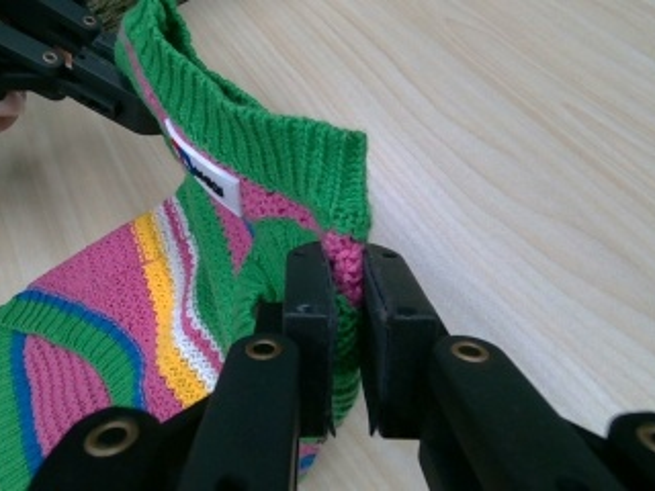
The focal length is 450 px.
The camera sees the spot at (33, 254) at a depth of 253 mm.
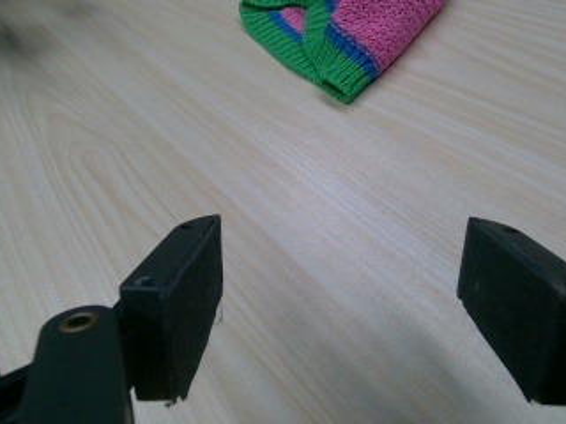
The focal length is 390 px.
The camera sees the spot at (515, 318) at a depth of 73 mm.
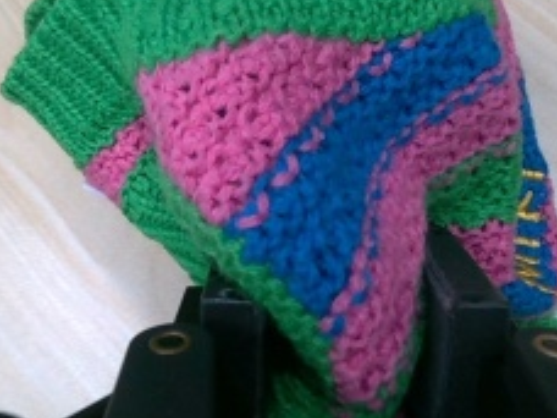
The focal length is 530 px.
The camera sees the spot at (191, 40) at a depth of 75 mm.
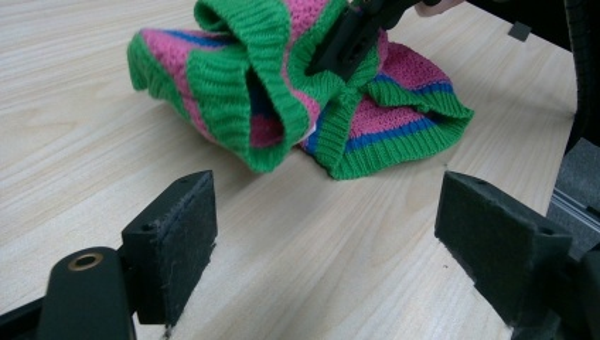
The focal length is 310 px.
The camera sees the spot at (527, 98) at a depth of 278 mm.
